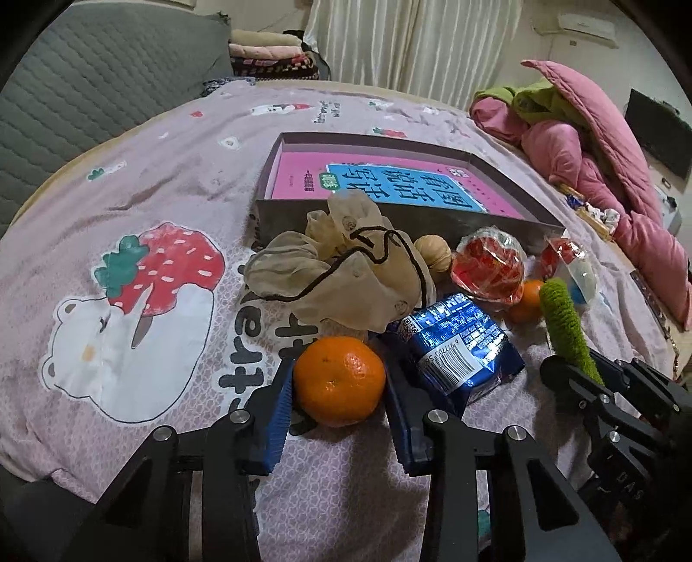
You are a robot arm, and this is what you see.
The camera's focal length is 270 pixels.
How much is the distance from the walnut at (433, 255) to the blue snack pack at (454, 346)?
0.067 metres.
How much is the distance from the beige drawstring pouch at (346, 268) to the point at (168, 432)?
0.094 metres.
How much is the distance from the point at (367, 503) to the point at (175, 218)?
0.253 metres.
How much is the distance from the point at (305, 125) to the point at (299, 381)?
0.488 metres.
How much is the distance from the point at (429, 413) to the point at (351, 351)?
0.039 metres.
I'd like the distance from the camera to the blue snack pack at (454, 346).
0.119 metres.
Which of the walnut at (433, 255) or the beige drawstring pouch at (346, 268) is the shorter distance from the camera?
The beige drawstring pouch.
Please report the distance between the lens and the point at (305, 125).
0.428 metres.
